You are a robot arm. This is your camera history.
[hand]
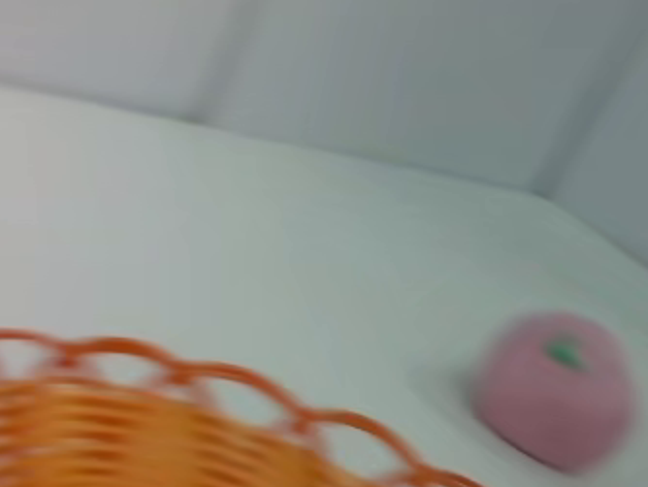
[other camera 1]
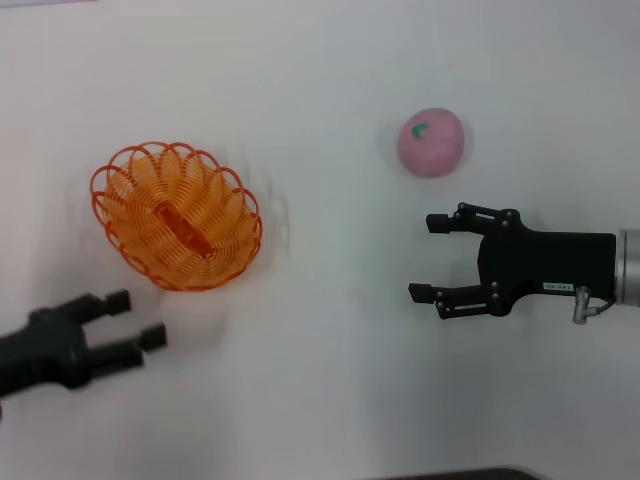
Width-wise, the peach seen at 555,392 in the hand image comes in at 6.4 centimeters.
